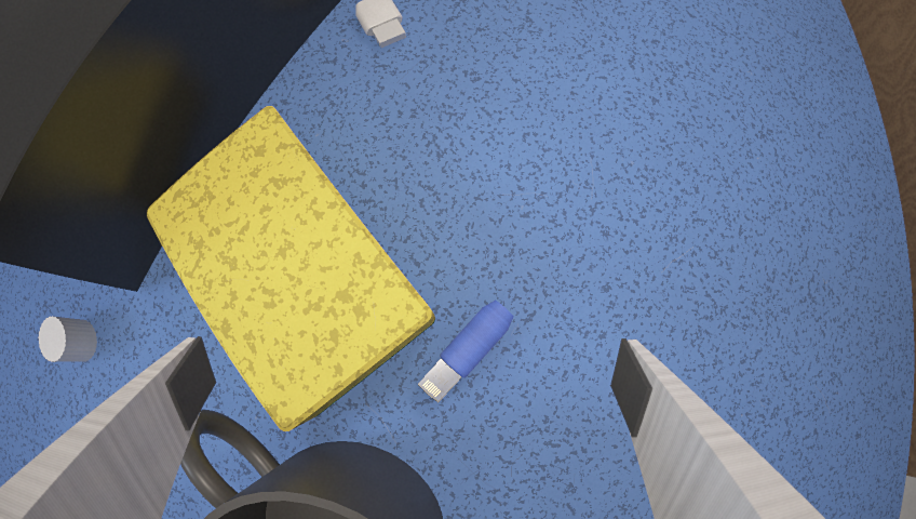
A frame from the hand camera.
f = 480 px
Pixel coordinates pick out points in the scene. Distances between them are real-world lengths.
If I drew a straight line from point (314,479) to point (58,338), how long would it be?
16 centimeters
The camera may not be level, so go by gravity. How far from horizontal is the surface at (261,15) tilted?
90 deg
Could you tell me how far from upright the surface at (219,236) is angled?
90 deg
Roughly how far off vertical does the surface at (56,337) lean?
90 deg
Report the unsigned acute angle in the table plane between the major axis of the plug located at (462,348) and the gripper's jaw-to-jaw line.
48 deg
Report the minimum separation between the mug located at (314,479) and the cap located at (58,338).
9 centimeters
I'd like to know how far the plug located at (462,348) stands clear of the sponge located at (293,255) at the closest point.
1 centimeter
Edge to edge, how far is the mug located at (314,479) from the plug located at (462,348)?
3 centimeters
